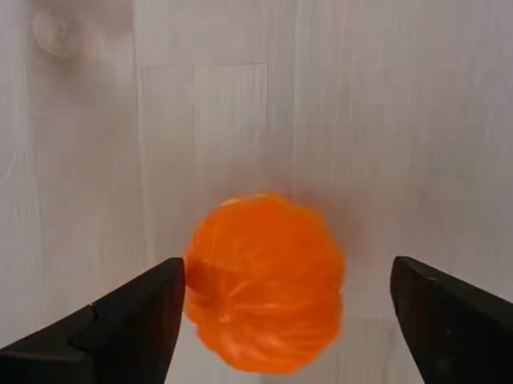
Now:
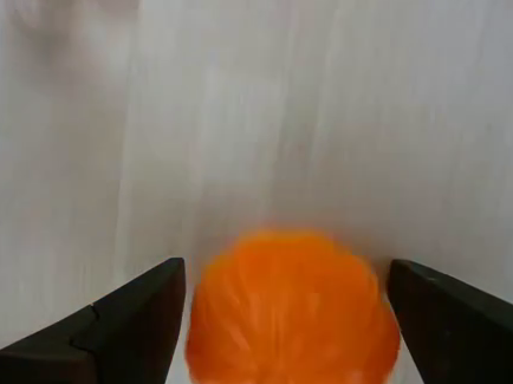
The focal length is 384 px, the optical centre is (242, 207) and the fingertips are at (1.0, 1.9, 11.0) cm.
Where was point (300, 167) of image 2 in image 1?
[287, 149]
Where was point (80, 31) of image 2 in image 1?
[89, 48]
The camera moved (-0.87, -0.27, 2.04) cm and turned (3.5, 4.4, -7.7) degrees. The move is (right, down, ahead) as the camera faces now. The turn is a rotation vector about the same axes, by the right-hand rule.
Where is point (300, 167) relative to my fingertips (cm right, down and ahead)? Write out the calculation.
Same point in image 1: (287, 149)
Lens distortion: small
Corrected for the turn = (287, 149) rotated by (-3.5, -4.4, 7.7) degrees = (263, 178)
Shift in x = 263 − 300 = -37 px
Pixels from centre = 263 − 242 = 21 px
Depth = (focal length × move right − pixels from centre × move ahead) / shift = (384 × (-0.87) − 21 × 2.04) / (-37) = (-334.08 − 42.84) / (-37) = -376.92 / (-37) = 10.2 cm
Right of the camera = (x − centre x) × depth / focal length = (300 − 242) × 10.2 / 384 = 1.5 cm
Down from the camera = (y − centre y) × depth / focal length = (167 − 207) × 10.2 / 384 = -1.1 cm
Offset = (right, down, depth) − fingertips = (1.5, -1.1, 10.2) − (1.0, 1.9, 11.0) = (0.5, -3.0, -0.8) cm
Would closing now pinch that exact spot? no
